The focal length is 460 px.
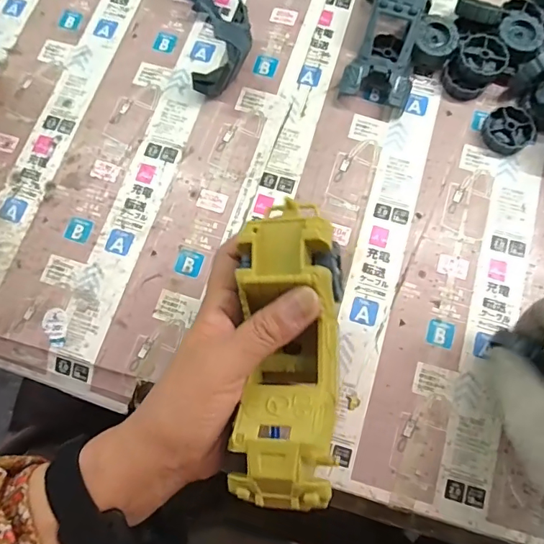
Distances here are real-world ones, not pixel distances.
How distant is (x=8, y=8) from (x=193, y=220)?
292mm

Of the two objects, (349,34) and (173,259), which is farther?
(349,34)

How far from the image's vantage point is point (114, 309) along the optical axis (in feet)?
1.168

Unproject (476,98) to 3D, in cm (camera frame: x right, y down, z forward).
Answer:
(17.7, -14.9, 40.9)

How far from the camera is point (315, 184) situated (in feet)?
1.258

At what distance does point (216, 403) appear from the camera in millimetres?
243

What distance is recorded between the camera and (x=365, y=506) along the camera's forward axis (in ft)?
1.059

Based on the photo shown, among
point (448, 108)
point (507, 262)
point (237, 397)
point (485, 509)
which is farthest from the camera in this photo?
point (448, 108)

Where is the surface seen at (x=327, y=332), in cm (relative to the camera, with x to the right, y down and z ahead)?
(3.1, 3.5, 26.3)

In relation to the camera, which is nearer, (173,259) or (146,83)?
(173,259)

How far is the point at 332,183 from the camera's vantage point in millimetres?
385

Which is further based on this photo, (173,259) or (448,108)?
(448,108)

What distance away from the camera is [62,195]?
390mm

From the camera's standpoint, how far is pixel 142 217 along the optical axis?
380 millimetres

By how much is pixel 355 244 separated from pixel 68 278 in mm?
227

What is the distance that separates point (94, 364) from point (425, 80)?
1.192ft

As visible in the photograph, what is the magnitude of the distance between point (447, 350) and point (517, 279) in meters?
0.081

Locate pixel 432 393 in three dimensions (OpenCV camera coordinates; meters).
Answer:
(0.118, 0.090, 0.335)

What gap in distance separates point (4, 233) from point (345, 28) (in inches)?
13.56

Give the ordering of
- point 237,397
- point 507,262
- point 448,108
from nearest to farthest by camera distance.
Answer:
point 237,397
point 507,262
point 448,108

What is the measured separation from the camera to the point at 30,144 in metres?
0.407

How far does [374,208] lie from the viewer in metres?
0.379

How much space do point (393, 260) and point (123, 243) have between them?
215 millimetres
